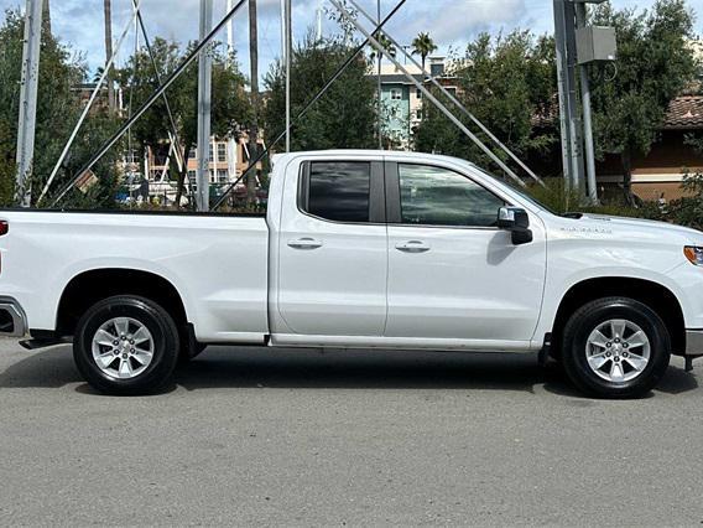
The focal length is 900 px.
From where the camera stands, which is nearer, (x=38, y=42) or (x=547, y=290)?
(x=547, y=290)

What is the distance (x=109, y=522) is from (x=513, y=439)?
280 cm

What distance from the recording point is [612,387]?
281 inches

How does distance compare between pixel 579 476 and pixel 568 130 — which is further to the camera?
pixel 568 130

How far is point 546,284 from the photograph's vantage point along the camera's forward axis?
279 inches

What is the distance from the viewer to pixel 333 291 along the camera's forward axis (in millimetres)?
7113

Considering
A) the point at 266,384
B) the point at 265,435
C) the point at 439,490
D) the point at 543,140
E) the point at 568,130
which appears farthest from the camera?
the point at 543,140

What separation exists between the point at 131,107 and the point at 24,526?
24566 millimetres

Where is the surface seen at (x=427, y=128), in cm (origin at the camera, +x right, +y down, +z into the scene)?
(214, -381, 2542)

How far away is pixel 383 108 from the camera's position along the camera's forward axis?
26.1m

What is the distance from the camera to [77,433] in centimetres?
624

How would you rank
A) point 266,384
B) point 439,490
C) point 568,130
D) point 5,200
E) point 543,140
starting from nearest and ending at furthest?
point 439,490 < point 266,384 < point 5,200 < point 568,130 < point 543,140

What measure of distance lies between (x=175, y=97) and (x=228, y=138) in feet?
23.3

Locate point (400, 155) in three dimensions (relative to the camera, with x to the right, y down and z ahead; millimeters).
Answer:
(397, -881, 7358)

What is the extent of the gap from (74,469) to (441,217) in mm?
3359

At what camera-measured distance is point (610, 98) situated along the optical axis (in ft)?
91.7

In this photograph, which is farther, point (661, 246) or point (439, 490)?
point (661, 246)

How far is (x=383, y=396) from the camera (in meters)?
7.39

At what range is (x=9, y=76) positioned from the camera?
16.0 meters

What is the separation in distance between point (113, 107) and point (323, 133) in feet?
31.8

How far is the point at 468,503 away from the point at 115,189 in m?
13.9

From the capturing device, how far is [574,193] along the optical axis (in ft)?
43.9

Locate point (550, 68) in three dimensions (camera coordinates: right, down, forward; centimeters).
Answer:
(672, -659, 3063)
